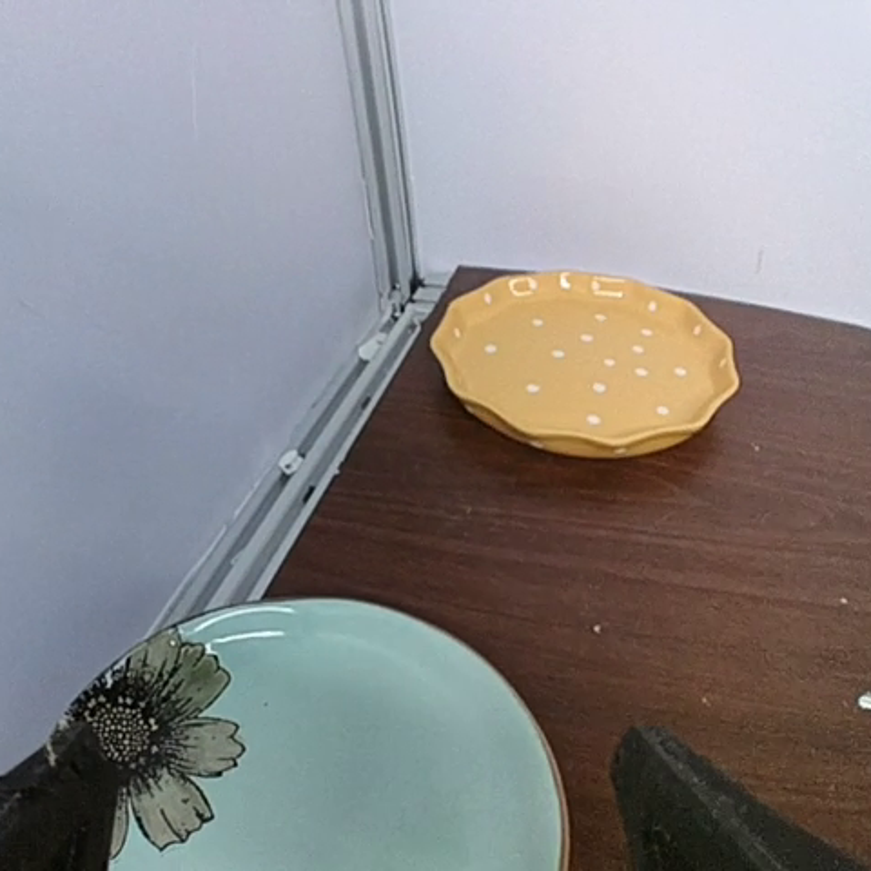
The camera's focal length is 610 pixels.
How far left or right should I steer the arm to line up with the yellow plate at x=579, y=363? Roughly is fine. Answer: Approximately 13 cm to the right.
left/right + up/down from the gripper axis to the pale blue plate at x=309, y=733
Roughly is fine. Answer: Go 2 cm to the left and 10 cm down.
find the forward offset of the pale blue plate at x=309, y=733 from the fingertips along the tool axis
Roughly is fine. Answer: 9 cm more.
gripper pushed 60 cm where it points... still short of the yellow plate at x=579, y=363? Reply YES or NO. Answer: NO
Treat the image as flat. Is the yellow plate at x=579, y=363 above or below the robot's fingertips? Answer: The yellow plate at x=579, y=363 appears above the robot's fingertips in the image.
